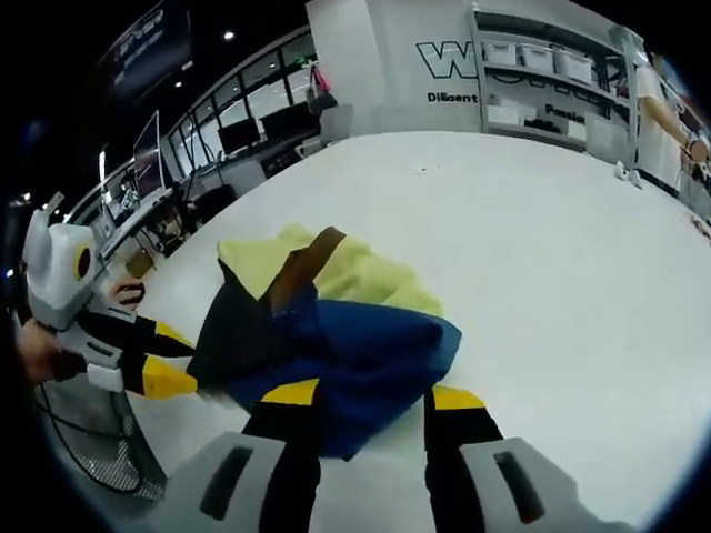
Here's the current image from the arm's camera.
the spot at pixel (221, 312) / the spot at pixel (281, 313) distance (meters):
0.09
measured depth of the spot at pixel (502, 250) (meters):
0.22
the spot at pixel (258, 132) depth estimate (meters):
2.33
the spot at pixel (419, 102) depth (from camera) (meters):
1.96
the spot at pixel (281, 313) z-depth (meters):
0.15
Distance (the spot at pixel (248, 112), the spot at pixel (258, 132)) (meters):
1.39
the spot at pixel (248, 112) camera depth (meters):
2.93
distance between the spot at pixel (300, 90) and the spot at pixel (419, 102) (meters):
1.88
